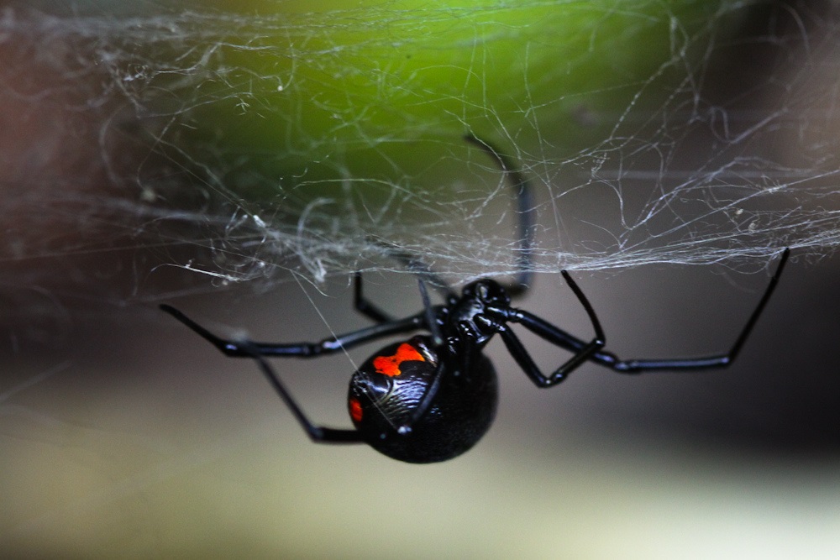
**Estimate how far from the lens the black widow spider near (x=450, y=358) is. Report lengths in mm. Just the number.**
59

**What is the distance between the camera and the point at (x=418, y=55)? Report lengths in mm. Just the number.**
62

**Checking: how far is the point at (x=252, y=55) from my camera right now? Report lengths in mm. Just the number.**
59

